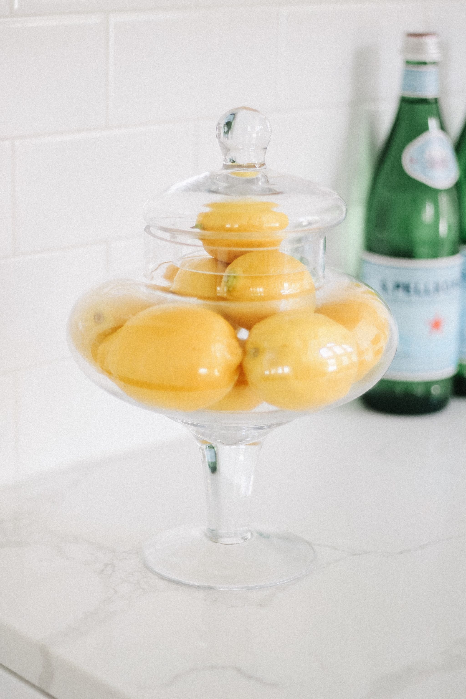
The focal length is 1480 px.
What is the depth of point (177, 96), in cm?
108.9
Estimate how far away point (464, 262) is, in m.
1.274
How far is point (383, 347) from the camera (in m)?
0.897
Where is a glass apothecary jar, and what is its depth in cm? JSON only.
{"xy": [236, 341], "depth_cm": 84.2}
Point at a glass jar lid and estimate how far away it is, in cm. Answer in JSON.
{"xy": [244, 192], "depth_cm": 89.7}
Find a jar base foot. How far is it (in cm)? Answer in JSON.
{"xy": [228, 559], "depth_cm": 94.5}
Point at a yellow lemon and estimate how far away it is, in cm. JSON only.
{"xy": [173, 356], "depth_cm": 83.2}
